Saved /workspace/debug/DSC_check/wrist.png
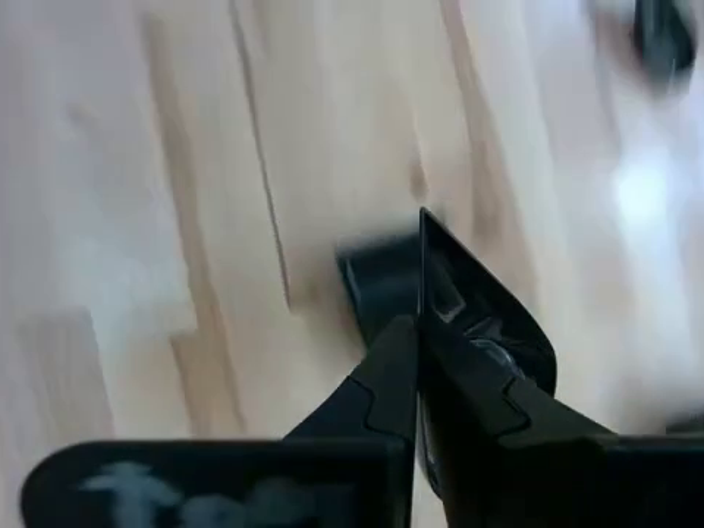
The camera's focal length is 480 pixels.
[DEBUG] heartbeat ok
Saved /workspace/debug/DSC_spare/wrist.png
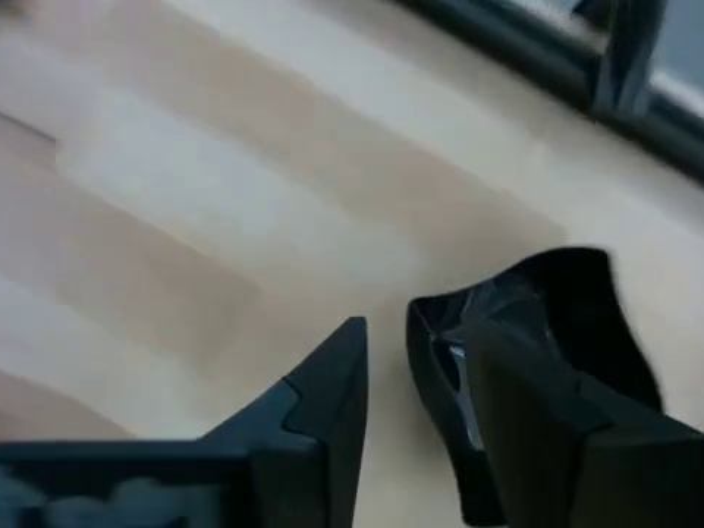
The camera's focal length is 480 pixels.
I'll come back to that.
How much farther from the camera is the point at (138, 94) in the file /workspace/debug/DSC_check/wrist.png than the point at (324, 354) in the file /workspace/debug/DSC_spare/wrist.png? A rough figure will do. 145 mm
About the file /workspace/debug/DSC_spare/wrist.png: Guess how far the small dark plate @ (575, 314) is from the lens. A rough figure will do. 176 mm
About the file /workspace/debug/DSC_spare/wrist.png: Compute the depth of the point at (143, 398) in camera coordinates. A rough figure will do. 192 mm
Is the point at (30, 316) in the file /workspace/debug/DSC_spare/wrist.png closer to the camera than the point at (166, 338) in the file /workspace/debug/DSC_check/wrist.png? yep
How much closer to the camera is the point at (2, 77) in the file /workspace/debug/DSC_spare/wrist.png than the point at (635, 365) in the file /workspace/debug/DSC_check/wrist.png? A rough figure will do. 92 mm
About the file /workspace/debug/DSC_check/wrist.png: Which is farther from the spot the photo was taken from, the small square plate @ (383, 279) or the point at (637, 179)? the point at (637, 179)
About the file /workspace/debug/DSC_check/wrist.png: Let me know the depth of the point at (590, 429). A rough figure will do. 59 mm
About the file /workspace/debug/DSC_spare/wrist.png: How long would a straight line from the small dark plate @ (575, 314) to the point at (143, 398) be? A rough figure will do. 170 mm
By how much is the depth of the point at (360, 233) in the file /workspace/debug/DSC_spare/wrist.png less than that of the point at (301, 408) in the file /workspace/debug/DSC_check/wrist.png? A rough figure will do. 36 mm
